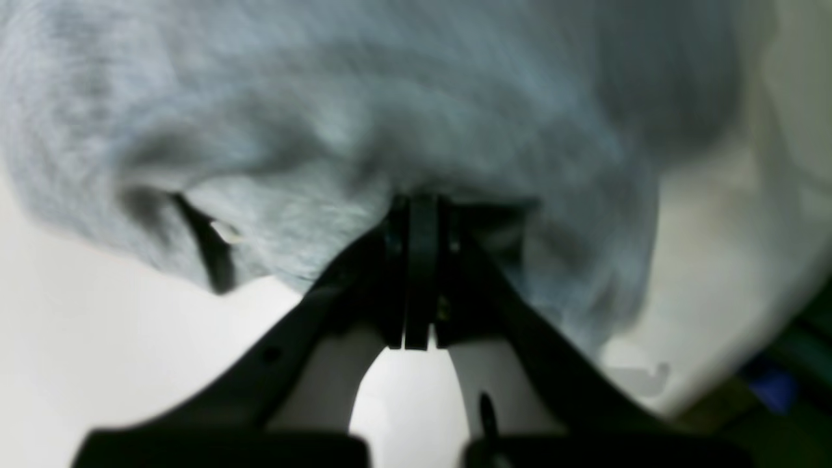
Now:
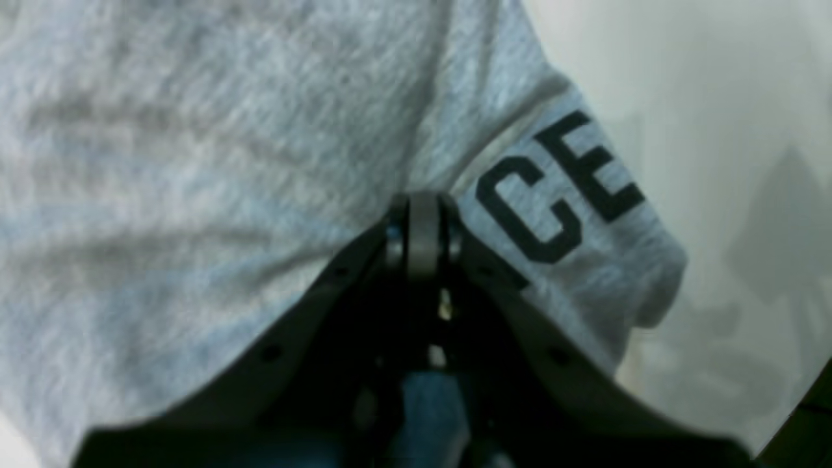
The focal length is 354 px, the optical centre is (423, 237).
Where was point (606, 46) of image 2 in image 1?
out of view
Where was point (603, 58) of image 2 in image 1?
out of view
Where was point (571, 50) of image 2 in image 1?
out of view
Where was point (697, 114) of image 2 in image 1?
out of view
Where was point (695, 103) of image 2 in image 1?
out of view
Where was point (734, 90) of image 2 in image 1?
out of view
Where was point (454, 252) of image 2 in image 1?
on the gripper
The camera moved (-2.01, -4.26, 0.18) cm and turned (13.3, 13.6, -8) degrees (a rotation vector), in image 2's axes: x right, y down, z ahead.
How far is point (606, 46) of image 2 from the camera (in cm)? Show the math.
Same point in image 1: out of view, so can't triangulate
Estimated depth ≈ 13.9 cm
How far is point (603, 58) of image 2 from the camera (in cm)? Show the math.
Same point in image 1: out of view, so can't triangulate
Estimated depth ≈ 13.9 cm
